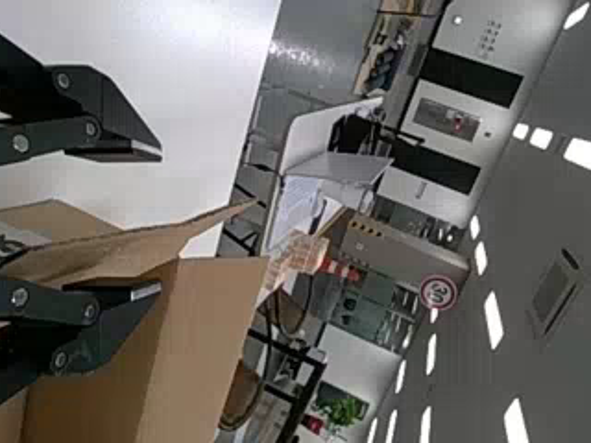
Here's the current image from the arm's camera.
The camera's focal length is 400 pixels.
how far is pixel 150,115 from pixel 191,347 in real life
I need it in meters.
0.22 m
what depth is pixel 309,54 at
I need it in meters.
3.05 m
Which is more close to camera, pixel 425,87 or pixel 191,347?
pixel 191,347
